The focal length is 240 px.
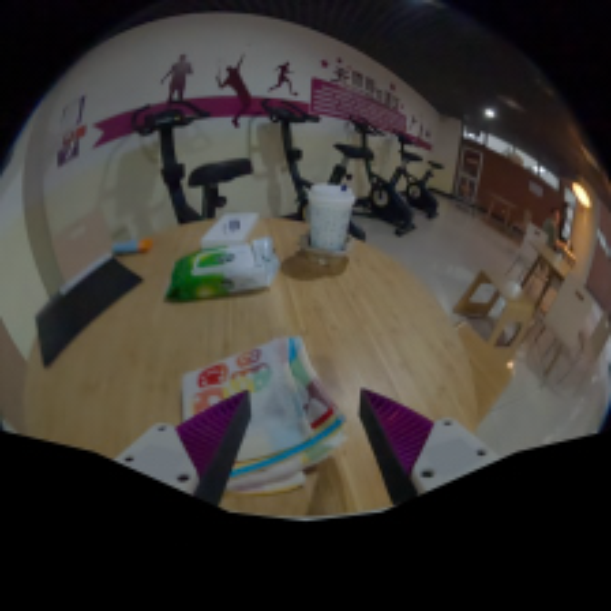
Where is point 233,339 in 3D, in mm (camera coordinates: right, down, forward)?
(-101, 49, 320)

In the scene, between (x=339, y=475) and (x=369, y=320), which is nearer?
(x=339, y=475)

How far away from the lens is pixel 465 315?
1610 millimetres

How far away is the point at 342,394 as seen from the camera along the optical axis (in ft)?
0.87

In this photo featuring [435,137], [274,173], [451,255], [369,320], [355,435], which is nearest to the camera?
[355,435]

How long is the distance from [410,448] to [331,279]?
0.38m

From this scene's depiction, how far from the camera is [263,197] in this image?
7.538 feet

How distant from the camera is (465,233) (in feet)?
10.99

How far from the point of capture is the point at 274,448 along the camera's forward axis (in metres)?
0.19

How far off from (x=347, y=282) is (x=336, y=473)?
32.9 cm

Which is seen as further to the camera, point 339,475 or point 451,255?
point 451,255

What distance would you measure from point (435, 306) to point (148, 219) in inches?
80.93

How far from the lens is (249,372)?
0.779 feet

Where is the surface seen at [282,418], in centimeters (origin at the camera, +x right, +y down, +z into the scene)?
(-2.2, 10.6, 20.4)

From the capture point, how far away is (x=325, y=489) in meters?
0.18

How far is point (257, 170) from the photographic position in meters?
2.06

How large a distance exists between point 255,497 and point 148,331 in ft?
0.95

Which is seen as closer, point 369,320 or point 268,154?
point 369,320

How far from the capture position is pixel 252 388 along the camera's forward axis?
225 mm

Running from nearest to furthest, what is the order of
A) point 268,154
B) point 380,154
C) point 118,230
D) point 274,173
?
1. point 118,230
2. point 268,154
3. point 274,173
4. point 380,154

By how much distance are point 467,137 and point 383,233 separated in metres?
5.67

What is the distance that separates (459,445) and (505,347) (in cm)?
176.8

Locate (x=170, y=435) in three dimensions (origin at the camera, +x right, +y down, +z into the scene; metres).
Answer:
(-0.061, 0.059, 0.083)
